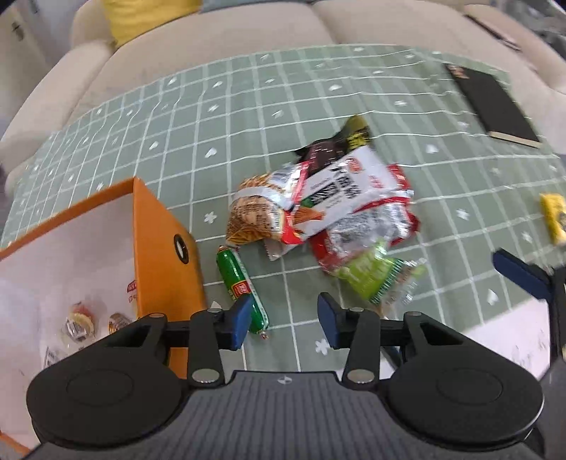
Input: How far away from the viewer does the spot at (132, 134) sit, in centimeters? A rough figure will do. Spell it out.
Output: thirty-six centimetres
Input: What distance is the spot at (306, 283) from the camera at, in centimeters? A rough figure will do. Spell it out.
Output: twenty-three centimetres
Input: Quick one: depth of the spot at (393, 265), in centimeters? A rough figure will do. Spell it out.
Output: nineteen centimetres
